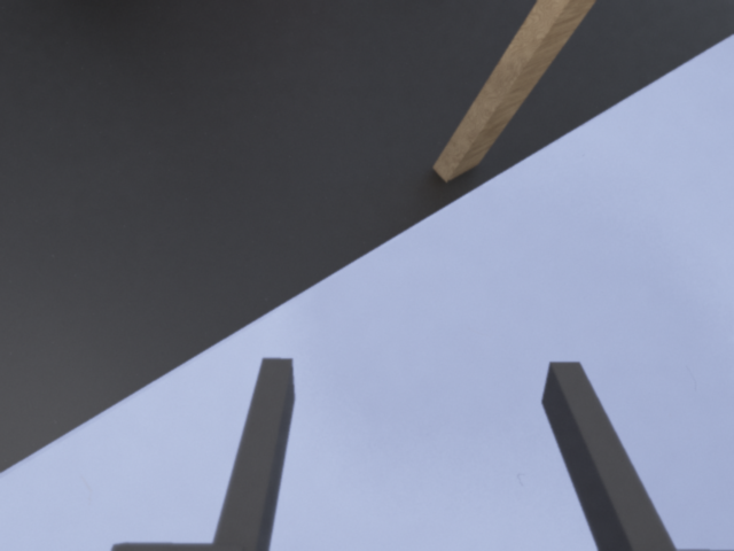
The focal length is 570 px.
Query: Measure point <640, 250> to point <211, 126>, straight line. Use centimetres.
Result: Straight line: 130cm.
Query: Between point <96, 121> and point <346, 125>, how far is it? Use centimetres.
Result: I get 64cm.
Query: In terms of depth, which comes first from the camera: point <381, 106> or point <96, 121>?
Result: point <96, 121>
